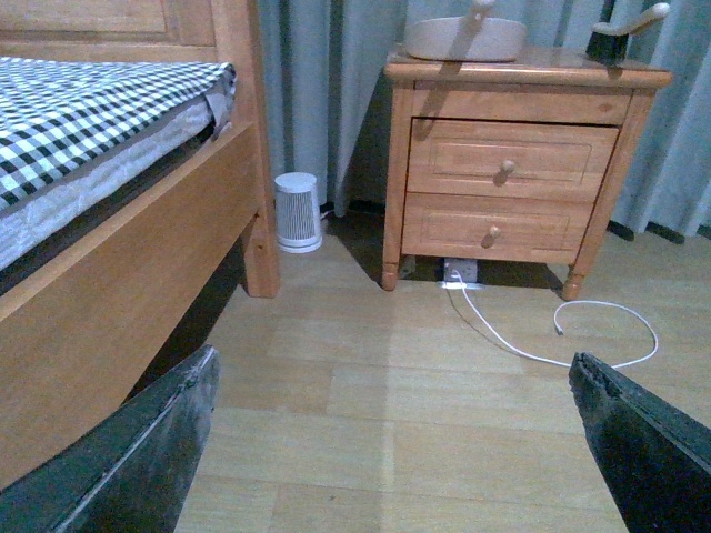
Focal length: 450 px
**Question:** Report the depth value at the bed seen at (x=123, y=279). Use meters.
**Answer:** Around 0.418 m

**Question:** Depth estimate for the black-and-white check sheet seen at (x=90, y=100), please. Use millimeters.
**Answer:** Around 440 mm

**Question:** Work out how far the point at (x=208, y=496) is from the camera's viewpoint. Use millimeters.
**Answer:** Around 612 mm

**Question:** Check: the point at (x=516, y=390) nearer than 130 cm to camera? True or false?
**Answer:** True

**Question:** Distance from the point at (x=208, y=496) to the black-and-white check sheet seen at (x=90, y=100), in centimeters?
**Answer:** Around 51.8 cm

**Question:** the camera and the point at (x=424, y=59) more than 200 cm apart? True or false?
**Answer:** False

